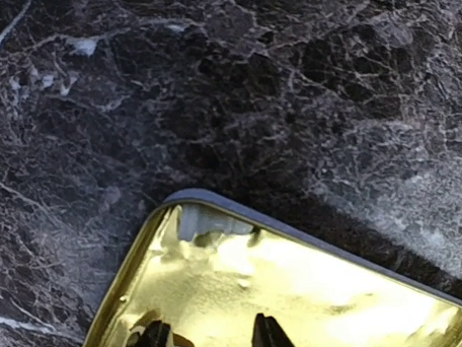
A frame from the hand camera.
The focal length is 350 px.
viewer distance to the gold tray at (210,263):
12 centimeters
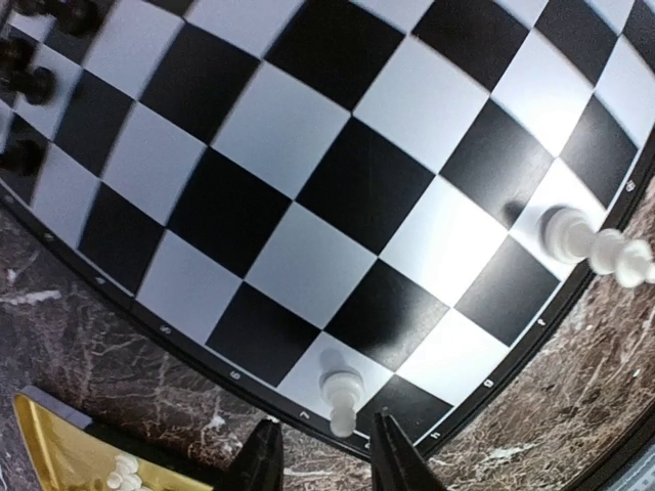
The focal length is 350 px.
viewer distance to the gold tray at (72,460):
18 centimeters
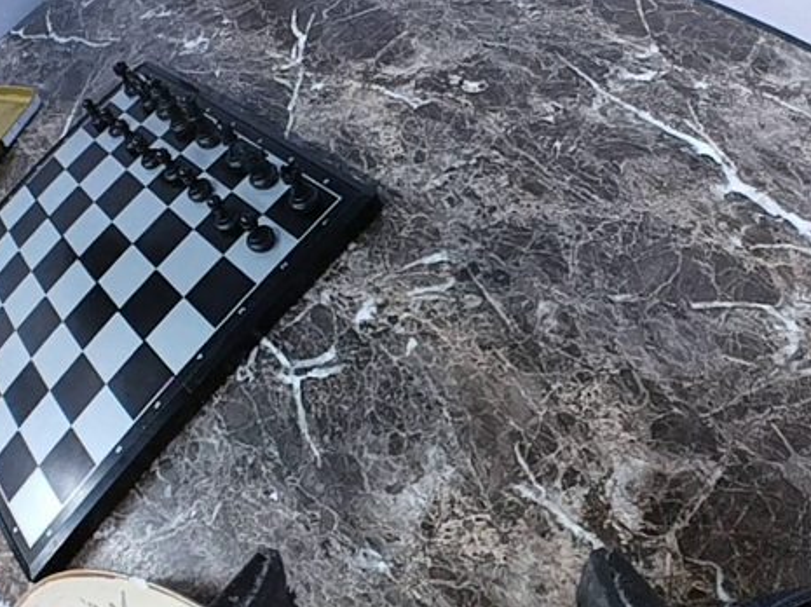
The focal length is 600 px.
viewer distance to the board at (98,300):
31 centimeters
